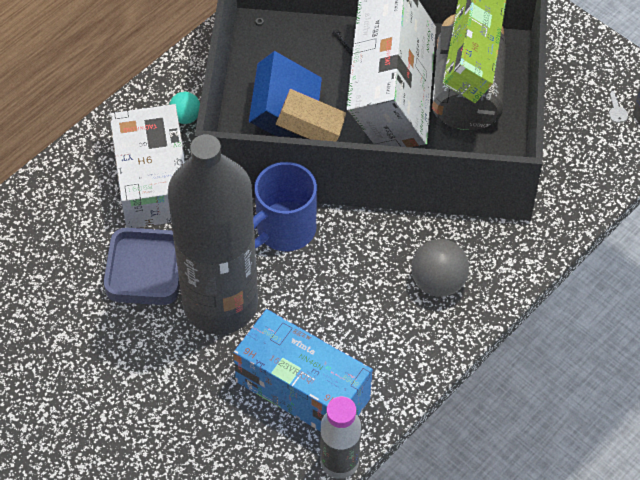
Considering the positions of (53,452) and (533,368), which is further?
(533,368)

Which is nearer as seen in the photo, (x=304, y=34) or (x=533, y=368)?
(x=304, y=34)

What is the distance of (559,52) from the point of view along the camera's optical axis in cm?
210.0

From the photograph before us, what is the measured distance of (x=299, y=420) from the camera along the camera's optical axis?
1821 mm

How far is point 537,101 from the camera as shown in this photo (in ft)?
6.27

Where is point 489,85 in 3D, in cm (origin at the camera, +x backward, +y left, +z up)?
(-188.2, -19.5, 17.8)

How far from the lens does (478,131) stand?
2.03 metres

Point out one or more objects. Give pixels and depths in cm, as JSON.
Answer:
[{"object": "bottle", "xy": [340, 438], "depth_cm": 170.4}, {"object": "box", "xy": [276, 90], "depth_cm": 197.8}]

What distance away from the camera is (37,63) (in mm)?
2104

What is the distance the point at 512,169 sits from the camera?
187.6 centimetres

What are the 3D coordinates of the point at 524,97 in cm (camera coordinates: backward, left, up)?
(-205.8, -25.8, 18.0)

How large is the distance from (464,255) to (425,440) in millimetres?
716

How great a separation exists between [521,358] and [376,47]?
801mm

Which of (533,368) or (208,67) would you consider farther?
(533,368)

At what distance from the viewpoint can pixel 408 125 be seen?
1.96m

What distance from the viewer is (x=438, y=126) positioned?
203.3cm

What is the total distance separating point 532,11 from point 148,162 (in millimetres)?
536

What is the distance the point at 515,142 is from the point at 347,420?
50.5 cm
